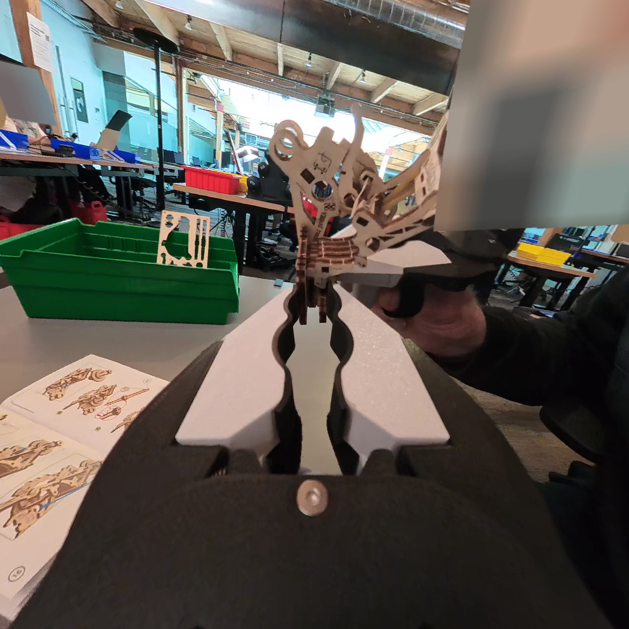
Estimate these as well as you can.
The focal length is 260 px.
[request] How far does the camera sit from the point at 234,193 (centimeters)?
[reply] I'd say 169.6 centimeters.
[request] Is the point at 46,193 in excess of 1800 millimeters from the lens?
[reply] Yes.
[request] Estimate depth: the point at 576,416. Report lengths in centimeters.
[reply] Its depth is about 28.2 centimeters.
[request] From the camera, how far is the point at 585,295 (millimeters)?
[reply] Around 334 millimeters.
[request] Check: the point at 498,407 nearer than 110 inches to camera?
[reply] Yes.
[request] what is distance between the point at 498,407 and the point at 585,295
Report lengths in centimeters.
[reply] ~148.4 centimeters
